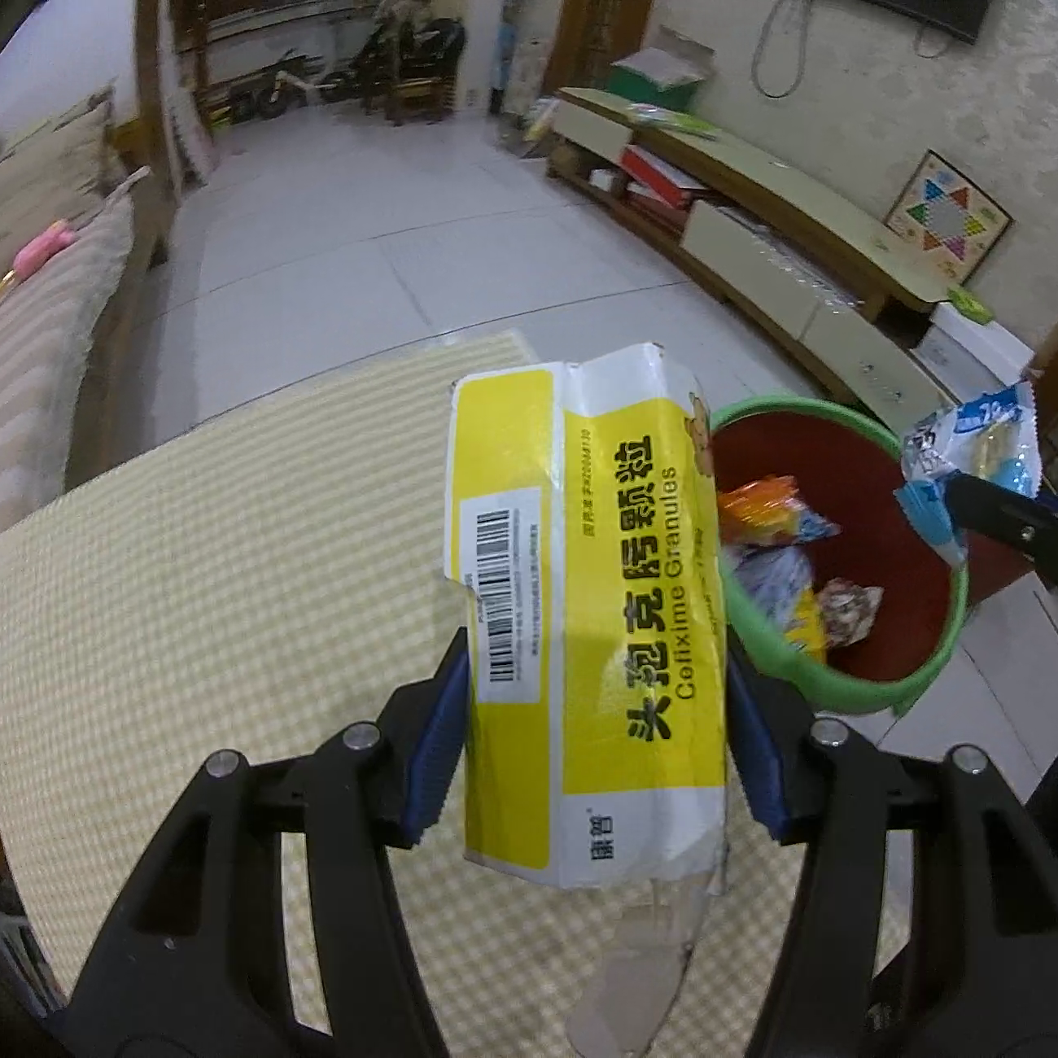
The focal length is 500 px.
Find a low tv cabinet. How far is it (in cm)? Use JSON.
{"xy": [772, 219], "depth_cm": 105.8}
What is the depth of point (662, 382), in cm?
10.9
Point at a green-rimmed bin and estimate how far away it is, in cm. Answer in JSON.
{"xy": [955, 619], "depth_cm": 28.4}
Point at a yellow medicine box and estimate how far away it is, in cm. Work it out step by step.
Pixel: (585, 601)
Edge pixels: (469, 628), (723, 610)
Span in the image = sqrt((723 - 469)^2 + (628 - 610)^2) = 255 px
Actual span ≈ 5.2 cm
Depth = focal length * actual span / span in the image = 500 * 5.2 / 255 = 10.2 cm
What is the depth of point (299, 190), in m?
1.46
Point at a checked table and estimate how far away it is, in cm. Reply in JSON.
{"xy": [219, 585], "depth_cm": 23.2}
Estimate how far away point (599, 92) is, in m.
1.45
